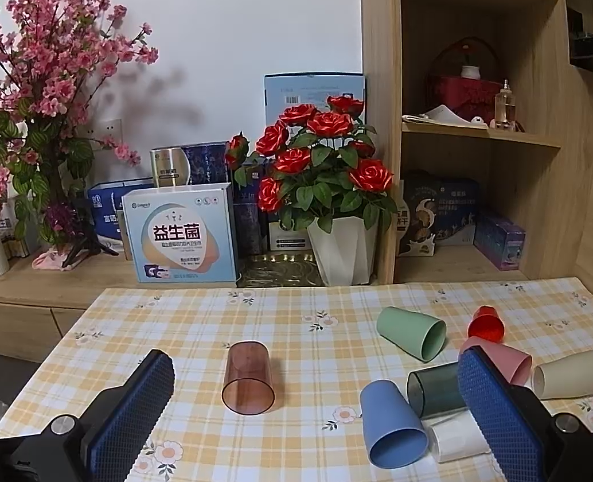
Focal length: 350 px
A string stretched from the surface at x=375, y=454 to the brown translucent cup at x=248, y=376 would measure 0.19 meters.
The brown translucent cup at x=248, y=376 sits 0.42 meters from the camera.
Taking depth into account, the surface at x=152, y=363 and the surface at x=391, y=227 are 0.66 meters apart.
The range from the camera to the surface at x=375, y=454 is 0.35 meters.
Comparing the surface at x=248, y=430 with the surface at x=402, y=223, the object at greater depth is the surface at x=402, y=223.
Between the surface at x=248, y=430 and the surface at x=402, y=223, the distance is 0.69 meters.
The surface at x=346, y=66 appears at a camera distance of 0.93 meters.
